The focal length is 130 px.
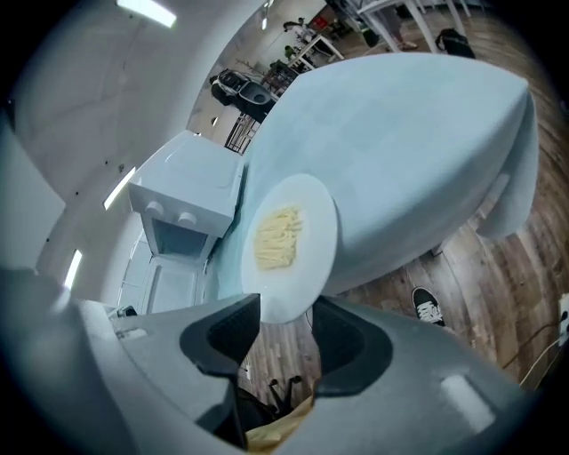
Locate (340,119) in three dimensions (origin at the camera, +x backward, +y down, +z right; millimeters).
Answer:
(-116, -119, 59)

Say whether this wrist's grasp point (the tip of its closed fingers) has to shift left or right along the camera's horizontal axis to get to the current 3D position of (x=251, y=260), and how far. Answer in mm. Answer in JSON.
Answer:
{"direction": "left", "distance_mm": 37}

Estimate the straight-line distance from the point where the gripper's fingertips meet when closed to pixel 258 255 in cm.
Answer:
5.4

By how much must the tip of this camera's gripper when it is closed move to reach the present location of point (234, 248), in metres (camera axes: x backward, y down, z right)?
(-0.178, -0.009, -0.109)

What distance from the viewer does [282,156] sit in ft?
0.70

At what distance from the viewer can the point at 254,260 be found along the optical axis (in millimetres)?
155

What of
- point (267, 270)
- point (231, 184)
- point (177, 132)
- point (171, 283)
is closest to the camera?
point (267, 270)

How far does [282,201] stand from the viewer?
0.14 m

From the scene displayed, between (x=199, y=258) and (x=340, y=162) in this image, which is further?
(x=199, y=258)

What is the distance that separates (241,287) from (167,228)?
1.844 feet

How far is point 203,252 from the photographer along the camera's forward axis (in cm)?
46.3

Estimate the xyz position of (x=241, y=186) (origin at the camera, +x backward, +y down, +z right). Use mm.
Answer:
(-422, -142, -150)

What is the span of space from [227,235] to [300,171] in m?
0.31

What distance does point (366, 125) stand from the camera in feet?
0.29

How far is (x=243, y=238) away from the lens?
0.25m

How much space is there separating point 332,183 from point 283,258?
0.08 m

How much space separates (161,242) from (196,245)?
15.8cm

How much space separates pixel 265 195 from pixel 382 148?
180mm

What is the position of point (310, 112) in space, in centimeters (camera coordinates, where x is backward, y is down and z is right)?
(-18.2, -19.6, 4.1)

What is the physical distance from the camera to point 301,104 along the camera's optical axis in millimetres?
230

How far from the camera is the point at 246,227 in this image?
25.6 centimetres

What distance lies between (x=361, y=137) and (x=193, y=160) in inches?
14.71

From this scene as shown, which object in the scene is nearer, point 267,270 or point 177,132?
point 267,270

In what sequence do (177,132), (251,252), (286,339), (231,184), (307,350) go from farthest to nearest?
(177,132)
(286,339)
(307,350)
(231,184)
(251,252)

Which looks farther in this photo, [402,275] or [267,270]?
[402,275]

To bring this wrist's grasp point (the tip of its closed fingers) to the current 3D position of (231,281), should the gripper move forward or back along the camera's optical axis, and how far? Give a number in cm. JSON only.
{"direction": "forward", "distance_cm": 13.7}

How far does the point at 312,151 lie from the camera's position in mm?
144
